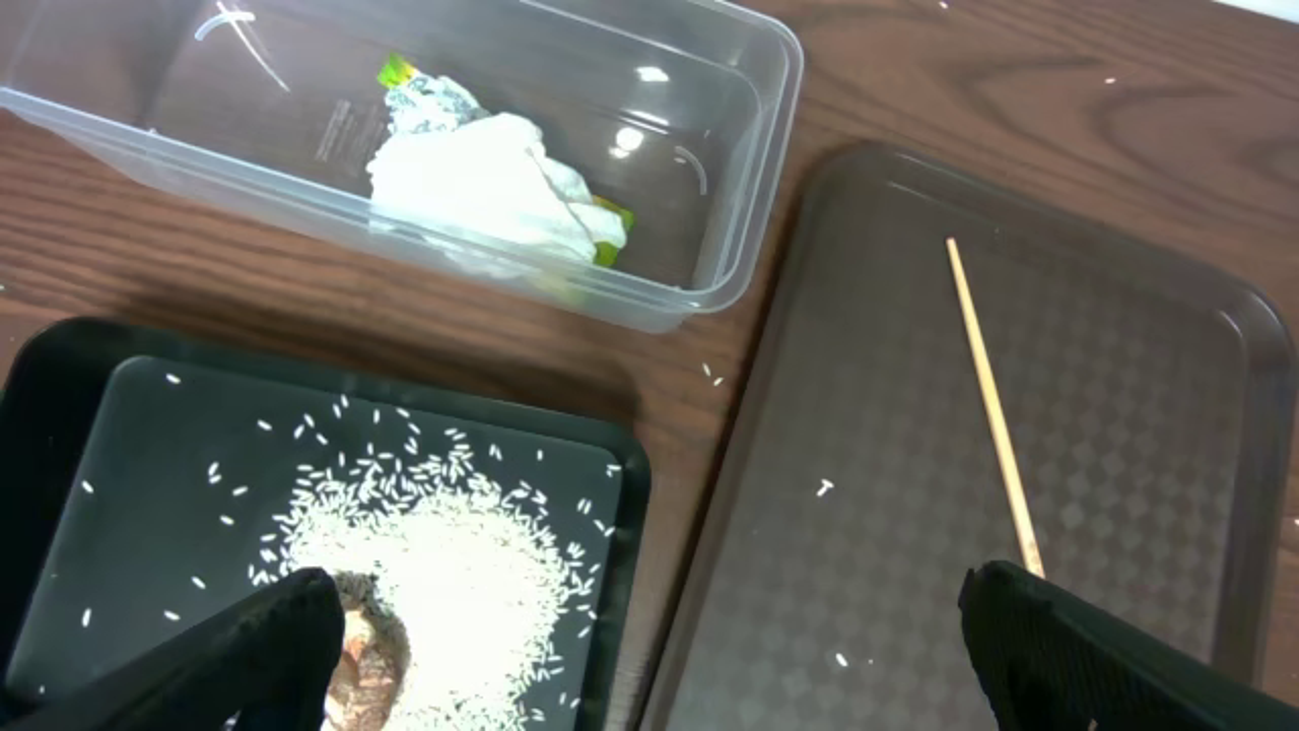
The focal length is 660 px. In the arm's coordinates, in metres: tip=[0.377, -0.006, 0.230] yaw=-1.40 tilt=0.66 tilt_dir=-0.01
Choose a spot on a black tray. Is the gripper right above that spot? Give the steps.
Black tray: pixel (137, 405)
Where the gripper would land: (584, 525)
Error right in the picture: about -0.214 m
Error up in the picture: about 0.054 m
Picture right, in the arm's axes = (cos(yaw), sin(yaw)) = (cos(-1.40), sin(-1.40)) = (0.170, -0.985)
Picture up, in the arm's axes = (-sin(yaw), cos(yaw)) = (0.985, 0.170)
Move = error right * picture right + error up * picture up = -0.214 * (0.170, -0.985) + 0.054 * (0.985, 0.170) = (0.017, 0.220) m
New position = tip + move = (0.377, -0.006) + (0.017, 0.220) = (0.394, 0.214) m
Length of the move = sqrt(0.017^2 + 0.220^2) = 0.221 m
Lined up (within 0.02 m)? 0.221 >= 0.02, so no
